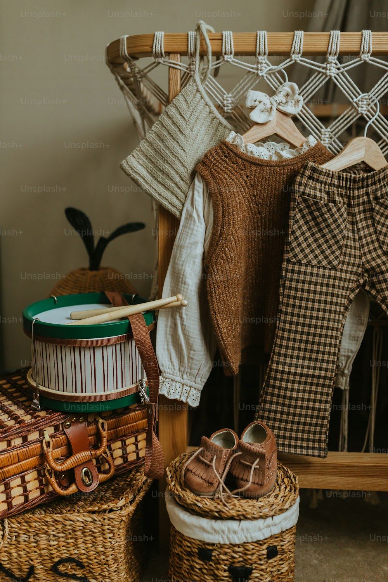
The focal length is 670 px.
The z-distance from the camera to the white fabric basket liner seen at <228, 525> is 96.5 cm.
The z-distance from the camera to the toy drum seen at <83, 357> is 102.9 cm.
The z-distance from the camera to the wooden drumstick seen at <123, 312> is 103.7 cm.
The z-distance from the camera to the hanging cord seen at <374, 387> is 116.7 cm.
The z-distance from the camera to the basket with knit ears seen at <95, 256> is 142.9 cm.
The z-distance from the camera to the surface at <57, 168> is 157.2 cm.
